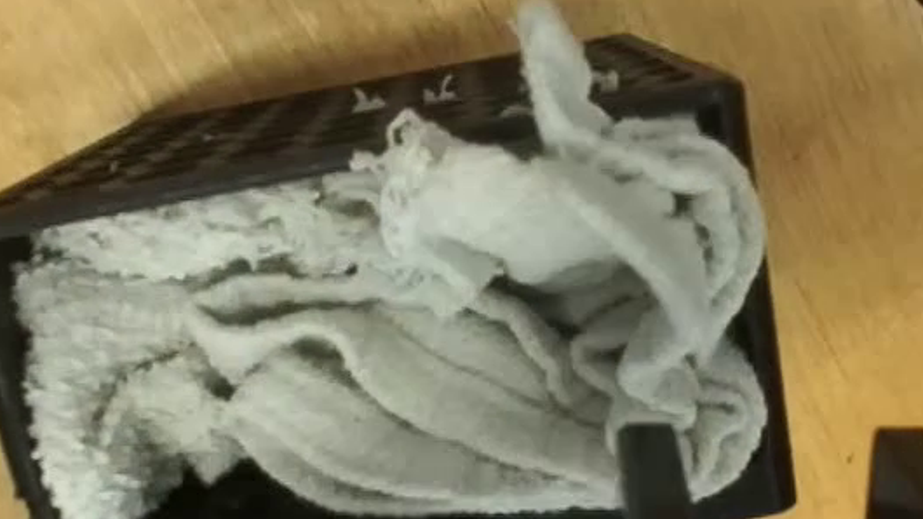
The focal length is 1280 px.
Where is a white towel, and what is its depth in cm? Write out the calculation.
Pixel: (401, 324)
Endpoints: (20, 313), (761, 233)
Span in pixels = sqrt((761 - 20)**2 + (313 - 233)**2) = 745 px
Actual span ~ 12.5 cm
Depth = focal length * actual span / span in pixels = 1280 * 12.5 / 745 = 21.5 cm
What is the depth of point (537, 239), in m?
0.196
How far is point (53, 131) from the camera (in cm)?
33.2
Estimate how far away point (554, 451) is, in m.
0.220
